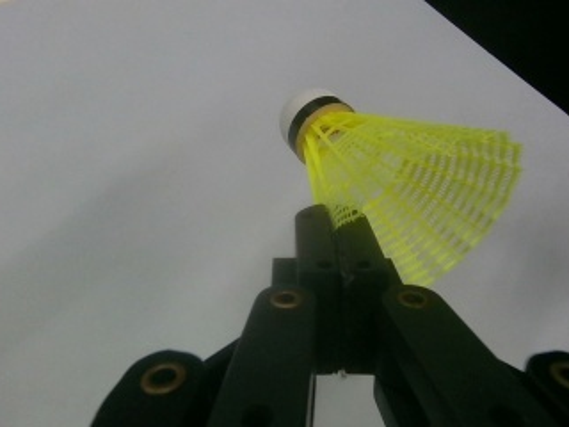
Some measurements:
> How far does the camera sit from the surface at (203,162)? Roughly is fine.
25 centimeters
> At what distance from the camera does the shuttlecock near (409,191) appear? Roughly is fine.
11 centimeters
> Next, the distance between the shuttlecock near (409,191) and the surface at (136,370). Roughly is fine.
8 centimeters
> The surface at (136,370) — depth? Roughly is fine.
6 centimeters
